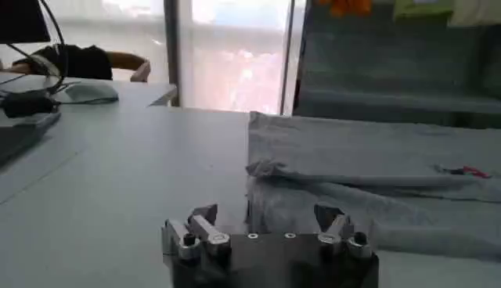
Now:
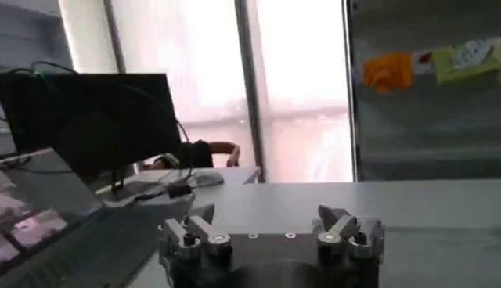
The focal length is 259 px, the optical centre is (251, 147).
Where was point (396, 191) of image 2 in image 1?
[362, 134]
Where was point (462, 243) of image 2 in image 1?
[479, 217]
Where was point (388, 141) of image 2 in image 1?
[324, 77]
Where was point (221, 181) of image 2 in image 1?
[114, 99]
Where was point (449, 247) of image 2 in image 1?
[469, 225]
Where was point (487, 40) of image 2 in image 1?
out of view
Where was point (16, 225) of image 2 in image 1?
out of view
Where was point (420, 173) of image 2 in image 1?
[344, 115]
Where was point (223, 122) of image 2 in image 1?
[128, 25]
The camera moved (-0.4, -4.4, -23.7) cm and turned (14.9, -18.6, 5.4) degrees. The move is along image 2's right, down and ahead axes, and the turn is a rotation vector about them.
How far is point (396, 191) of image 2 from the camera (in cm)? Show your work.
In image 1: (362, 134)
Lens distortion: small
Without the rotation = (362, 134) rotated by (-14.9, 18.6, -5.4) degrees = (487, 190)
Shift in x = 487 - 396 = 91 px
Pixels from centre = 487 - 251 = 236 px
Depth = (focal length · move right - pixels from centre · move ahead) / shift = (259 · (-0.4) - 236 · (-23.7)) / 91 = (-103.6 - (-5593.2)) / 91 = 5489.6 / 91 = 60.3 cm
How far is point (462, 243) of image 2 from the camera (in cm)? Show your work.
In image 1: (479, 217)
Lens distortion: small
Without the rotation = (479, 217) rotated by (-14.9, 18.6, -5.4) degrees = (778, 318)
Shift in x = 778 - 462 = 316 px
Pixels from centre = 778 - 251 = 527 px
Depth = (focal length · move right - pixels from centre · move ahead) / shift = (259 · (-0.4) - 527 · (-23.7)) / 316 = (-103.6 - (-12489.9)) / 316 = 12386.3 / 316 = 39.2 cm
